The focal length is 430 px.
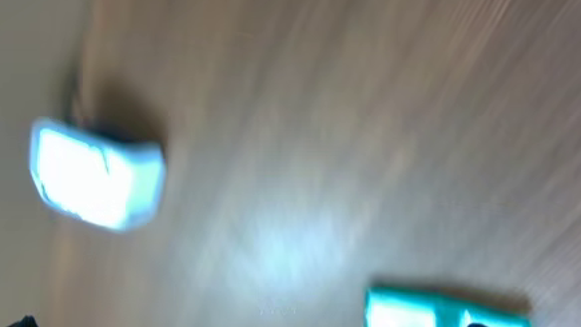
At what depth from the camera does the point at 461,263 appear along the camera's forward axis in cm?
38.8

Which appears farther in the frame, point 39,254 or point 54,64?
point 39,254

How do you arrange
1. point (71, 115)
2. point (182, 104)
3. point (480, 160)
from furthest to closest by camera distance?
1. point (71, 115)
2. point (182, 104)
3. point (480, 160)

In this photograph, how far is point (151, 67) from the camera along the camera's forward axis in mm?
464

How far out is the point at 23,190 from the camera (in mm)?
540

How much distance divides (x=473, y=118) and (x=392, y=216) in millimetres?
109

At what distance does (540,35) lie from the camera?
12.74 inches

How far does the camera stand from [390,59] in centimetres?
36.6

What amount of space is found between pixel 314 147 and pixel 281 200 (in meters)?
0.069

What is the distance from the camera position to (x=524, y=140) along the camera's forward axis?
13.57 inches

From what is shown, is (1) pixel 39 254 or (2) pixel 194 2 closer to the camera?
(2) pixel 194 2

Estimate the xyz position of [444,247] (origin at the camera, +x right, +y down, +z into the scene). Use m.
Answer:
(0.134, 0.074, 0.390)

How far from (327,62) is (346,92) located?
0.031 metres

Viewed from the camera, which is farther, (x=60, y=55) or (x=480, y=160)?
(x=60, y=55)

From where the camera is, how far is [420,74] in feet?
1.184

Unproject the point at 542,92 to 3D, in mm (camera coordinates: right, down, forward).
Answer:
(181, -51, 332)

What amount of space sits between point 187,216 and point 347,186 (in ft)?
0.656

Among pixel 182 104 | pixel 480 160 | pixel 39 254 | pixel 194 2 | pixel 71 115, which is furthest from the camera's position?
pixel 39 254

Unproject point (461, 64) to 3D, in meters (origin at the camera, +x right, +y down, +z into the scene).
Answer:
(0.130, -0.075, 0.348)

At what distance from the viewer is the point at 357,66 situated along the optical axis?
1.242 feet

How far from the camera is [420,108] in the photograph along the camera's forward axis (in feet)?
1.206

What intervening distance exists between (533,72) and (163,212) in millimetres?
397

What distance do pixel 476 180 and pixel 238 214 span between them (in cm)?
23.6
